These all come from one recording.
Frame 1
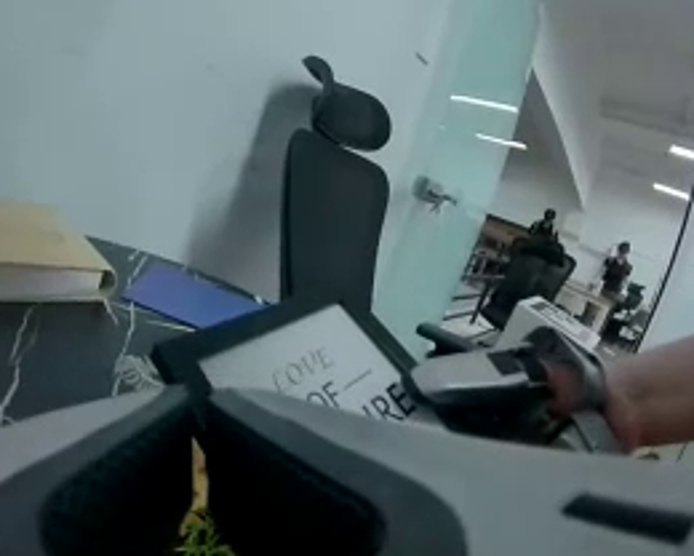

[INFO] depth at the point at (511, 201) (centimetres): 561.5
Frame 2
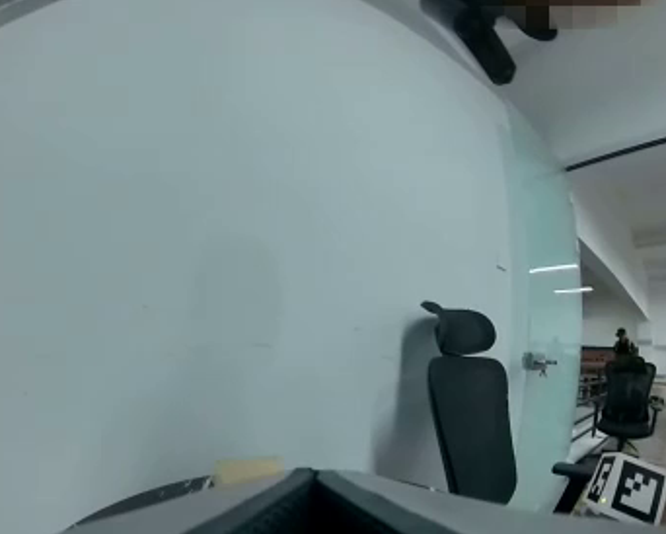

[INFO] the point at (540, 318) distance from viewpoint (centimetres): 131.1
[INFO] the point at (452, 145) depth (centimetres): 124.5
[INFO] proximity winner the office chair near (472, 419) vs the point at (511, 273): office chair near (472, 419)
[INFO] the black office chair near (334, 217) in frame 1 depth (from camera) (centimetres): 89.1
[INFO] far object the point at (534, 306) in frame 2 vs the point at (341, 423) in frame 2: point at (534, 306) in frame 2
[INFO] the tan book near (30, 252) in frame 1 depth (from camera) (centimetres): 33.6
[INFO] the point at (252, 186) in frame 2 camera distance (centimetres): 75.7
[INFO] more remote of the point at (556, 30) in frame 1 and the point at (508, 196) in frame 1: point at (508, 196) in frame 1
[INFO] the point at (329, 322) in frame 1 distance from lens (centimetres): 26.2
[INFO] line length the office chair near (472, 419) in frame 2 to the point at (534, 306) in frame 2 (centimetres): 85.5
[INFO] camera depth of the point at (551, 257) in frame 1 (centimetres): 330.0
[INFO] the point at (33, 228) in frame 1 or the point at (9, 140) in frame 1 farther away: point at (9, 140) in frame 1
